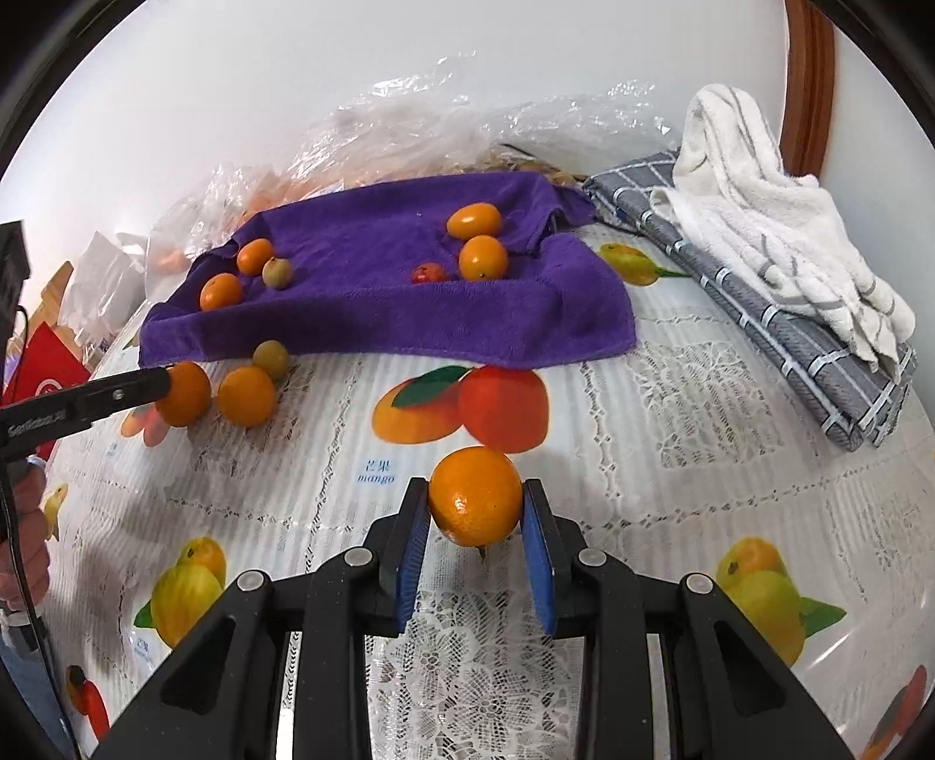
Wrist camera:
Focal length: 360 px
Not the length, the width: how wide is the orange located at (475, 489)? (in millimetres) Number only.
29

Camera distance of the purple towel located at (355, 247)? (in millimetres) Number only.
289

